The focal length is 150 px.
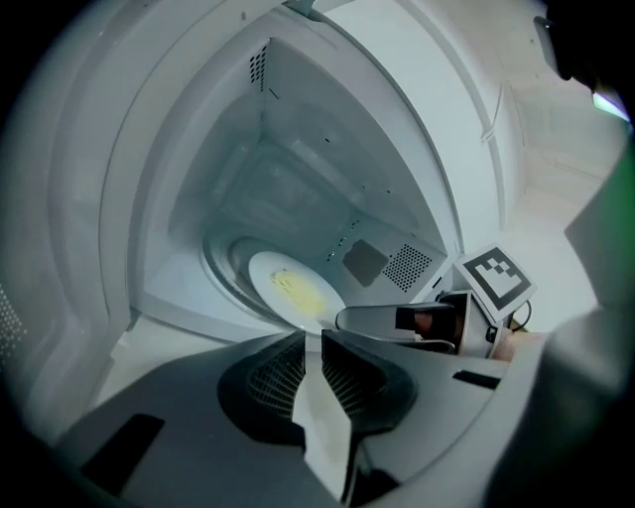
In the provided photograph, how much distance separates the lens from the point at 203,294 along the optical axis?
118 millimetres

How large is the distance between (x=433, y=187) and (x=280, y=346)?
0.17 metres

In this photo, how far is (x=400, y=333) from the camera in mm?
116

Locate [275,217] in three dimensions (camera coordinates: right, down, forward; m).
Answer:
(-0.102, -0.093, 0.347)

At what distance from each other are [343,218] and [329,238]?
66mm

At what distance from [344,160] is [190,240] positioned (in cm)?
23.2

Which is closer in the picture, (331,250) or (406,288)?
(406,288)

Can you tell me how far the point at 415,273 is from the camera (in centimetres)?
20.9

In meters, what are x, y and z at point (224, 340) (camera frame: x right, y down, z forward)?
(-0.099, 0.090, 0.133)

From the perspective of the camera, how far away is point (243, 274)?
0.17m

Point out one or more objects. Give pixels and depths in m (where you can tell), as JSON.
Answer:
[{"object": "turntable", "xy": [223, 267], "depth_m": 0.148}, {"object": "plate", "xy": [289, 289]}]

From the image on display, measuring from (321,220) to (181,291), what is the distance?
13.08 inches

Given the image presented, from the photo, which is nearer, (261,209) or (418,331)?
(418,331)

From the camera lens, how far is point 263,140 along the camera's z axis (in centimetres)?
24.0

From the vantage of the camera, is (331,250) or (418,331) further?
(331,250)

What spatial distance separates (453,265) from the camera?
19.3cm

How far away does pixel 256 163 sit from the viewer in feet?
0.90

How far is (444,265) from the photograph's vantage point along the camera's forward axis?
185 mm
